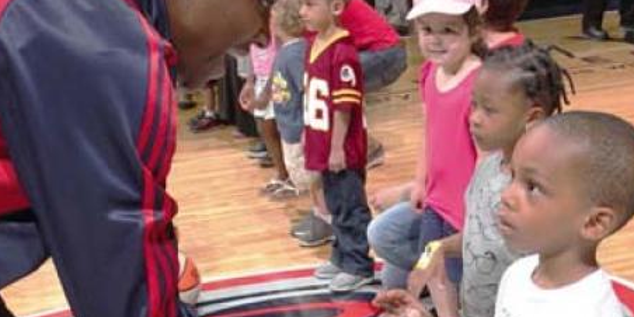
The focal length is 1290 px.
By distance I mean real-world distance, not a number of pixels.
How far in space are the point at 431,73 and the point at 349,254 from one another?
948mm

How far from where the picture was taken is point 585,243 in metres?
1.71

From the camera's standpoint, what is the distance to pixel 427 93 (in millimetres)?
3173

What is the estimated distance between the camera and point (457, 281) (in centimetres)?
303

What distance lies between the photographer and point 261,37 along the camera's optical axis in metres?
1.51

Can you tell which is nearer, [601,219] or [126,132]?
[126,132]

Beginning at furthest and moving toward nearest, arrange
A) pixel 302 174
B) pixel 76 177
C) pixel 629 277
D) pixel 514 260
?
pixel 302 174 > pixel 629 277 > pixel 514 260 > pixel 76 177

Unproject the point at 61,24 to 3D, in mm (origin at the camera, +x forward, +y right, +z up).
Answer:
(1285, -254, 133)

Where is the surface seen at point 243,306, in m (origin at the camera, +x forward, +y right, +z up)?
(3.74, -0.21, -0.43)

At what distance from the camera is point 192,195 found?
5.09 meters

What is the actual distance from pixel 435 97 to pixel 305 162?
985mm

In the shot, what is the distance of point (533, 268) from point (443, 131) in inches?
51.3

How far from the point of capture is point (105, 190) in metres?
1.28

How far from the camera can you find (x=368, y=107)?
6572 mm

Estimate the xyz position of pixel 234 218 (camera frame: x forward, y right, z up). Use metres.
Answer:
(4.74, -0.30, -0.22)

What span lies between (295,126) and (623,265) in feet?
4.02

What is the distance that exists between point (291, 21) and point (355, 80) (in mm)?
554

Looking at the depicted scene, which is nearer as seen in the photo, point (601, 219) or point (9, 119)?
point (9, 119)

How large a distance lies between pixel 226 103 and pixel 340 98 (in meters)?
2.62

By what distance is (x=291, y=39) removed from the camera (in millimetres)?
4499

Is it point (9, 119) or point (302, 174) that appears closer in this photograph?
point (9, 119)

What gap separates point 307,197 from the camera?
500cm

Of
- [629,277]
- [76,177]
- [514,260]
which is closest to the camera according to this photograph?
[76,177]
